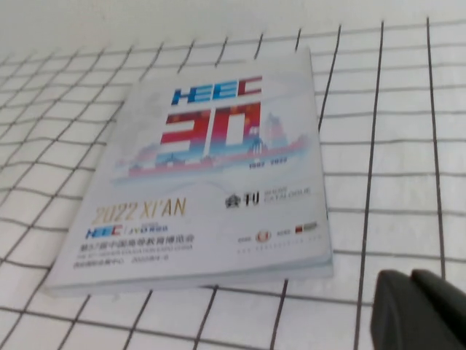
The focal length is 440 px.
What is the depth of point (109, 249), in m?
0.36
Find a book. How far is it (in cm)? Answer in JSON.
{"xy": [206, 193], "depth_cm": 37.7}
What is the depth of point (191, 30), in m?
0.64
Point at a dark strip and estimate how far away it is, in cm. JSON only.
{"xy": [376, 98], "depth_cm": 43.8}
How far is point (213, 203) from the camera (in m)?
0.37
